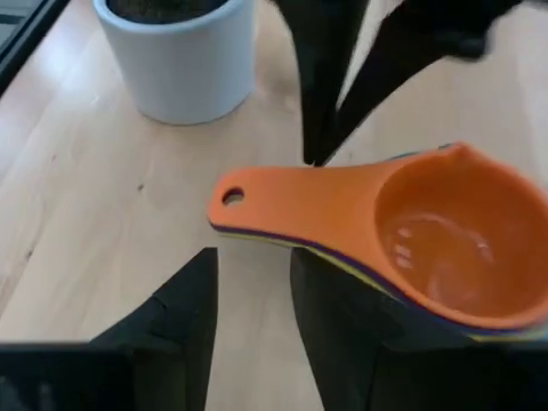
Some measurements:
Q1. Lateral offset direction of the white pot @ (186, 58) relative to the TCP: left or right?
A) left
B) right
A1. A) left

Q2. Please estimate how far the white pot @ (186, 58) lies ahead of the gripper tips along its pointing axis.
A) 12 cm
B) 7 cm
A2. A) 12 cm

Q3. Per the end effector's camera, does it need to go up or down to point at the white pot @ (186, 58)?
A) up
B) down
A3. A) up

